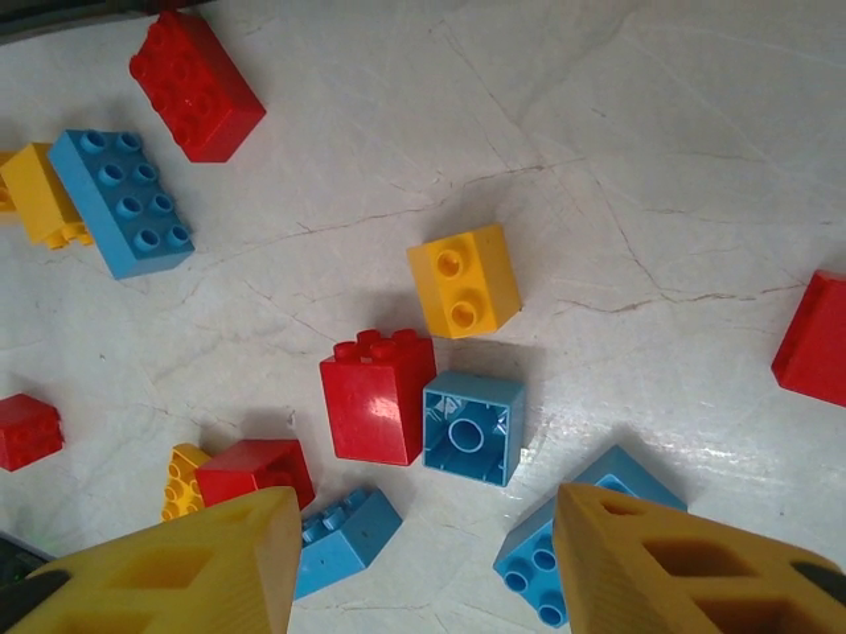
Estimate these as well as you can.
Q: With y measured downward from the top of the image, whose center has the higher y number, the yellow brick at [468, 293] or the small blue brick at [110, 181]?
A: the yellow brick
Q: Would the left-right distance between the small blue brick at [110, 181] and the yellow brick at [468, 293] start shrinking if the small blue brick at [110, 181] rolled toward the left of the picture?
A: no
